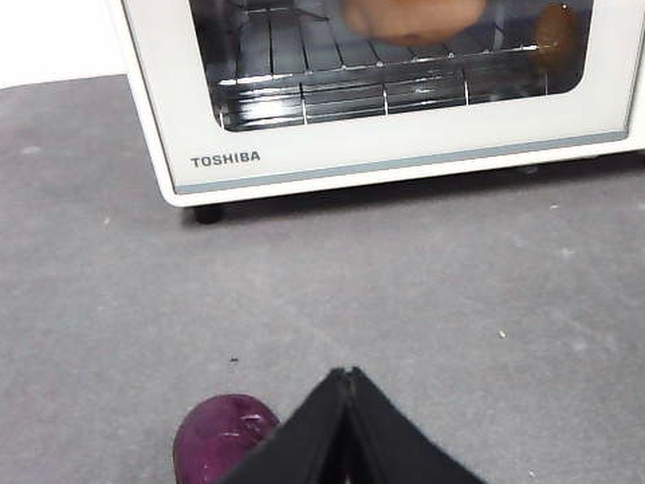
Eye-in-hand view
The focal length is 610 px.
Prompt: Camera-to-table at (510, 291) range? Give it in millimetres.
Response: 325 millimeters

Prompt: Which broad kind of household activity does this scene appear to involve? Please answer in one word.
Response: Cooking

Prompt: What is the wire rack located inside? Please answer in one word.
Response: Oven

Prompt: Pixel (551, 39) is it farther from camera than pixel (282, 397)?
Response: Yes

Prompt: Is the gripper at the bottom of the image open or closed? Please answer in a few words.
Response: It appears closed.

